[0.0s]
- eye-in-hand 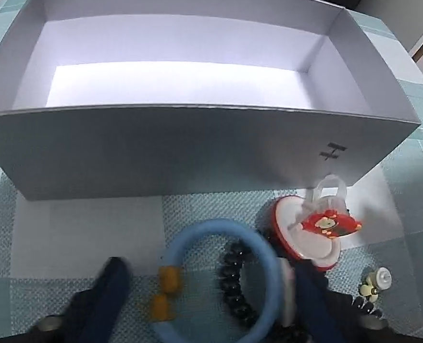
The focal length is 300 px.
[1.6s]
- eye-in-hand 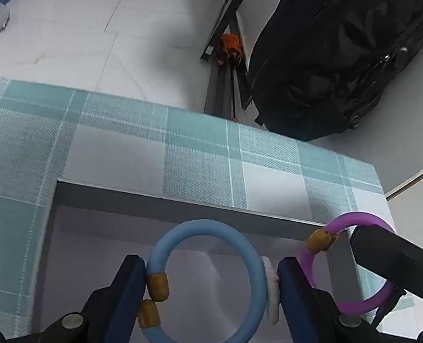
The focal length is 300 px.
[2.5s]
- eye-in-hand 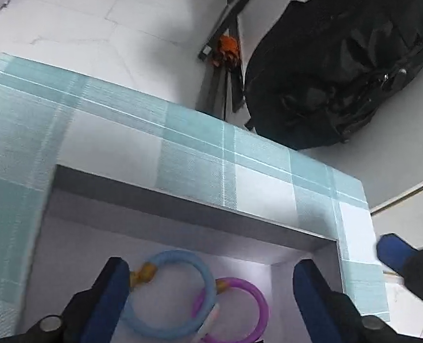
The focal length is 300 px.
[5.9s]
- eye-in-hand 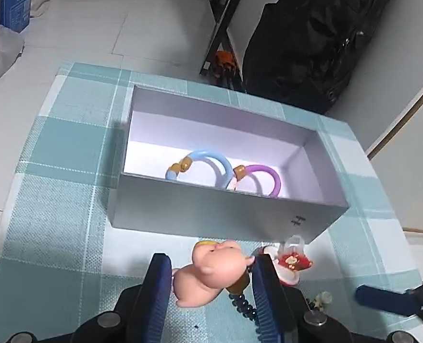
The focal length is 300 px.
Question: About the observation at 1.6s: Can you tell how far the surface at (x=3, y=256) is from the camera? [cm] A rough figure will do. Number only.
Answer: 14

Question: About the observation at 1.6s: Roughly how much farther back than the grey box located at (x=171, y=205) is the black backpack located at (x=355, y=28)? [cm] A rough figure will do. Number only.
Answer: 20

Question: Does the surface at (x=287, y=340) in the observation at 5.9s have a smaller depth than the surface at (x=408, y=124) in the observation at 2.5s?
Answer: Yes

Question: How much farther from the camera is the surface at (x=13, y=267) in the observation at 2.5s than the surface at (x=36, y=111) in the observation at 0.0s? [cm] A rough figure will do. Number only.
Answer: 6

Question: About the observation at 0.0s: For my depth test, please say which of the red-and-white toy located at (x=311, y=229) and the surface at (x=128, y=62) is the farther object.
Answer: surface at (x=128, y=62)

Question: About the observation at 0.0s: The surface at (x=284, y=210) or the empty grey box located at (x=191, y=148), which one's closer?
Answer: empty grey box located at (x=191, y=148)

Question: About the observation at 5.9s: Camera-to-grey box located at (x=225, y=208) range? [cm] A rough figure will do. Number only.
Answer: 20

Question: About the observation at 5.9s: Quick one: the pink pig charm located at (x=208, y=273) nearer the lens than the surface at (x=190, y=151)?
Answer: Yes

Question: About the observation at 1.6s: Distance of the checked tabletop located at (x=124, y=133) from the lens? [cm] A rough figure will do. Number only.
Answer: 23

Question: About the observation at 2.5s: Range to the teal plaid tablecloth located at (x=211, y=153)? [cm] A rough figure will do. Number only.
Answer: 26

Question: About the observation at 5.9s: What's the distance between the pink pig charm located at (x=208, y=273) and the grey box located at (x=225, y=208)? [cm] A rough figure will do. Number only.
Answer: 10

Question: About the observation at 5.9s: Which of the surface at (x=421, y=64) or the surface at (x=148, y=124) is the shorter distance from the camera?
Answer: surface at (x=148, y=124)

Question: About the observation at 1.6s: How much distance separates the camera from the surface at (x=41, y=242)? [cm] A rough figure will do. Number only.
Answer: 10

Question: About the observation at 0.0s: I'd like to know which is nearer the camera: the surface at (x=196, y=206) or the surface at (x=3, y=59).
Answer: surface at (x=3, y=59)

